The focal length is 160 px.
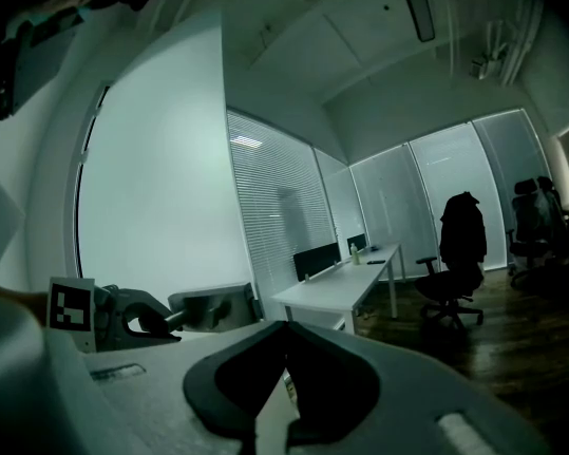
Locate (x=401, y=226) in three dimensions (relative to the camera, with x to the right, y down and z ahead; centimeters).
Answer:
(191.1, -4.6, 225.5)

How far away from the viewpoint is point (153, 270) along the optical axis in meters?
0.639

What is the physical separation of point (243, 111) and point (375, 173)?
90.04 inches

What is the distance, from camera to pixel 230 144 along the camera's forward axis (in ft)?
3.742

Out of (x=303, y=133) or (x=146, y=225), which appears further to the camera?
(x=303, y=133)

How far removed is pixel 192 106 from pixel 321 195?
60.38 inches

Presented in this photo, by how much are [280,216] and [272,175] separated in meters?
0.379

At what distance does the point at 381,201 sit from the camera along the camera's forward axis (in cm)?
246.3

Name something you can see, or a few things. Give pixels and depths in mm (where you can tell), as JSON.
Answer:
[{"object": "white desk", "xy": [345, 278], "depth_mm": 1103}, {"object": "window blinds", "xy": [276, 203]}, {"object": "office chair", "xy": [456, 286]}, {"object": "jacket", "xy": [462, 230]}]

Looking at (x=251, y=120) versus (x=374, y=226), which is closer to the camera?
(x=251, y=120)

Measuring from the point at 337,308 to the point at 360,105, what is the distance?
3319mm

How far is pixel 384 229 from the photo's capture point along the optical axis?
2457mm

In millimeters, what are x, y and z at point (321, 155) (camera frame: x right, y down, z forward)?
(511, -1012, 2121)

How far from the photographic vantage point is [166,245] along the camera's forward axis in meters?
0.710

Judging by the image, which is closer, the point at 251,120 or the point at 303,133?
the point at 251,120

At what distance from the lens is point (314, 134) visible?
2118mm

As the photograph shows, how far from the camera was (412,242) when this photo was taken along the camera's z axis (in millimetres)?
2148

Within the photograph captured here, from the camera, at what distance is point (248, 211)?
1.123m
